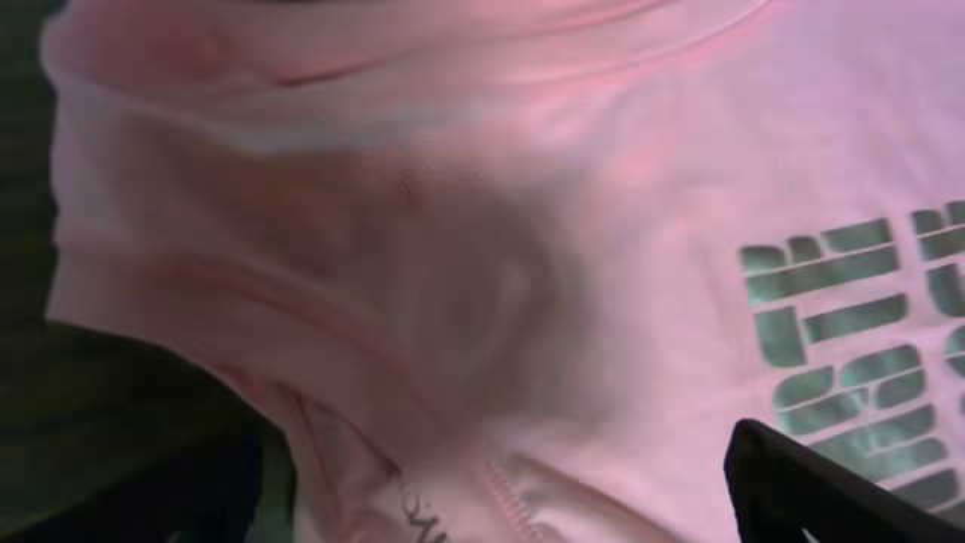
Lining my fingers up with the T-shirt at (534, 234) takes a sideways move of 15 mm right.
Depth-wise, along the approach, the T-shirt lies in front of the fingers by 62 mm.
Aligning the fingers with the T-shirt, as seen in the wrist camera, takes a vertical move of 19 mm up.
